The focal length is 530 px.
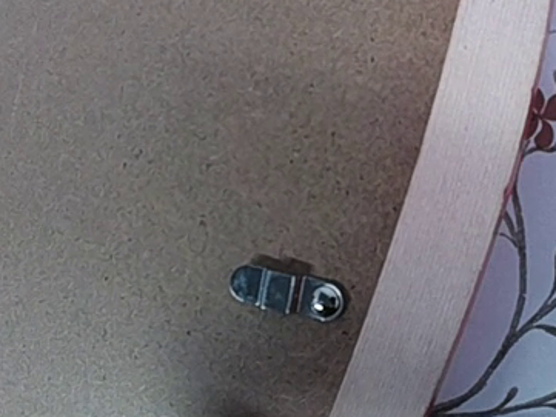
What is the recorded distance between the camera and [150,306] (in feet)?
0.396

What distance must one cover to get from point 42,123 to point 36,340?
6.3 centimetres

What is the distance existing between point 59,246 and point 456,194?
0.339 ft

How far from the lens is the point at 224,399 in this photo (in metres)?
0.111

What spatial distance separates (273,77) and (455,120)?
0.041m

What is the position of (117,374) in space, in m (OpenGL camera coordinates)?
(-0.040, -0.042, -0.124)

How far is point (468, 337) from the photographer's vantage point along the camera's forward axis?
98mm

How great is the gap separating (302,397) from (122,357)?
48 millimetres

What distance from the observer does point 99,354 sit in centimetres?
12.6

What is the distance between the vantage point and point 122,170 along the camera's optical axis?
0.417 feet

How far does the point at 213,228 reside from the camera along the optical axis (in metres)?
0.115

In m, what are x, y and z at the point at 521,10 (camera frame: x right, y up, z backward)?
(0.044, 0.036, -0.084)

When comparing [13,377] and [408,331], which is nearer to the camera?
[408,331]

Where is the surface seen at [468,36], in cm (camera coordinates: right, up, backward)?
(3.5, 3.2, -8.9)

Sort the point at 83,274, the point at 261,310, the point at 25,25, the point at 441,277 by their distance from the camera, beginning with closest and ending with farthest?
1. the point at 441,277
2. the point at 261,310
3. the point at 83,274
4. the point at 25,25

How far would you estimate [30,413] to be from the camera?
0.137 meters

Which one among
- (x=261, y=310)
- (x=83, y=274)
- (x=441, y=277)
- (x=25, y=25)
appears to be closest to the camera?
(x=441, y=277)

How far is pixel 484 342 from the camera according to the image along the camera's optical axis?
0.097 meters

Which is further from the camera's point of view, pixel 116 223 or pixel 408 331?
pixel 116 223

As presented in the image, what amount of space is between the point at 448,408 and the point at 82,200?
0.103 m

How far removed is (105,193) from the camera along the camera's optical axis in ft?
0.423
